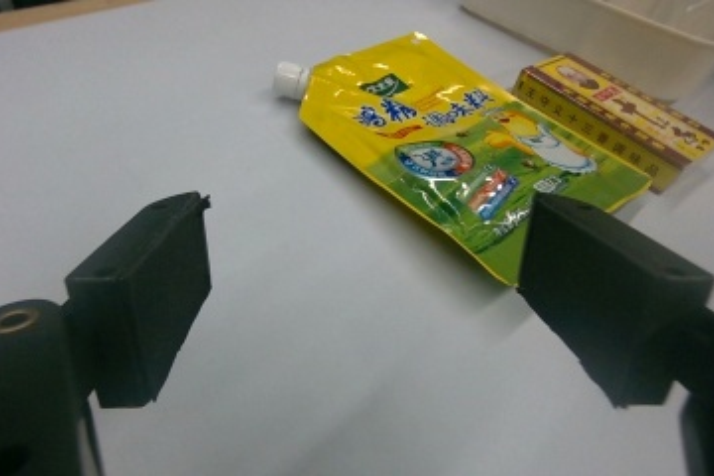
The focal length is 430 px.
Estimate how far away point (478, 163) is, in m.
0.226
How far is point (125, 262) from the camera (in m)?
0.072
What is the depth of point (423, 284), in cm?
20.0
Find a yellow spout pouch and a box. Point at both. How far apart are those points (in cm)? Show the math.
Yellow spout pouch: pixel (457, 139), depth ≈ 24.7 cm
Box: pixel (619, 114), depth ≈ 27.7 cm
Offset in the image plane ≈ 11.7 cm
Depth offset = 27.7 − 24.7 = 3.0 cm
Straight-line distance = √(offset in the image plane² + depth offset²) = √(11.7² + 3.0²) = 12.1 cm
